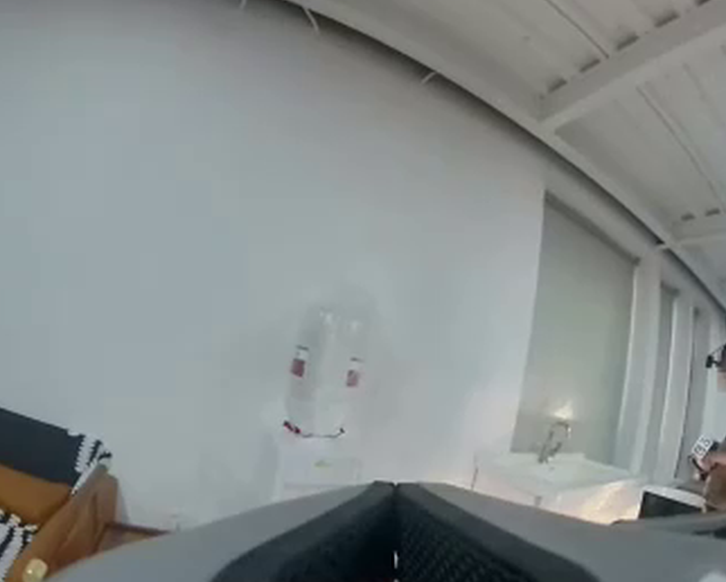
Estimate the camera's range to pixel (98, 210).
Answer:
1.14 m.
How far is pixel (86, 330) to pixel (645, 163)?
Answer:
3.51 m.
Is it the case that pixel (307, 23) is closer to the camera than pixel (86, 330)? (Y/N)
Answer:
N.
Estimate depth: pixel (645, 163).
Answer:
2.05 m.
In terms of distance from the camera, by what margin does pixel (515, 161) exceed pixel (269, 12)?
Answer:
0.46 m.
How far do you reckon pixel (269, 12) is from pixel (152, 109)?
Answer:
0.83 m.
